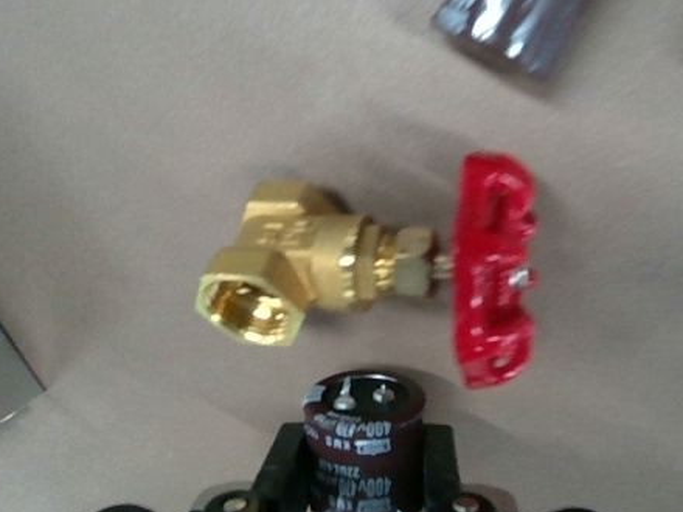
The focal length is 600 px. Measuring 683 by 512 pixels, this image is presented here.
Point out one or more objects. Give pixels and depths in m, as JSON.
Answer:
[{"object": "brass valve", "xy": [368, 280], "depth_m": 0.133}, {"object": "capacitor", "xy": [362, 472], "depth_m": 0.144}]

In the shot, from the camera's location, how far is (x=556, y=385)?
0.16 meters

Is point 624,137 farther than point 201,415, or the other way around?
point 201,415

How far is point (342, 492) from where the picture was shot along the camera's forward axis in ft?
0.48

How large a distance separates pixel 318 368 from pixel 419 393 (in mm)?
33

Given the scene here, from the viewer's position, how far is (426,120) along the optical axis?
0.497 feet

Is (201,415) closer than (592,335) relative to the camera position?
No

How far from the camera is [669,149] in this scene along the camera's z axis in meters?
0.14

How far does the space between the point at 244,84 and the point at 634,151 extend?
0.10 meters

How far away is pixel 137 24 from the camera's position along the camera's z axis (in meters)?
0.16

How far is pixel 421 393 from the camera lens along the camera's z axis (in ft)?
0.52

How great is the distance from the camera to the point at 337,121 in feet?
0.52

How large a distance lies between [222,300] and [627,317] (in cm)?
10.2

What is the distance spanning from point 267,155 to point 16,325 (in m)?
0.10

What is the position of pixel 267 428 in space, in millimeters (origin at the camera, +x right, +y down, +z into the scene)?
(-22, 52, 186)

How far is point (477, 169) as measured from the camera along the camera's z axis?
0.381 ft

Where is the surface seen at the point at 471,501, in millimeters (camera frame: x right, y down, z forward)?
(26, 49, 117)

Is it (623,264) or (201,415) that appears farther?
(201,415)
